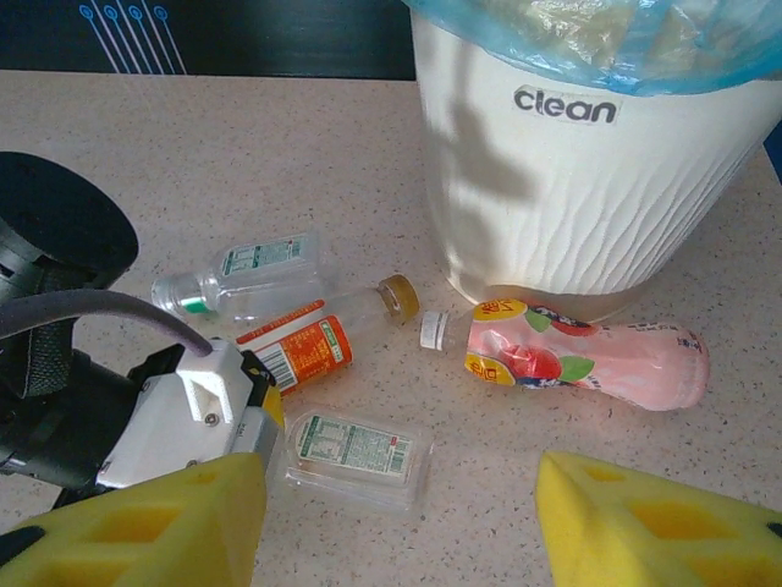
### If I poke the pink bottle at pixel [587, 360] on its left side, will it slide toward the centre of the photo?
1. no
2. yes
1

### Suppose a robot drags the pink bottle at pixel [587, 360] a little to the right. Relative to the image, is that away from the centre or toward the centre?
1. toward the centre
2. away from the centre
2

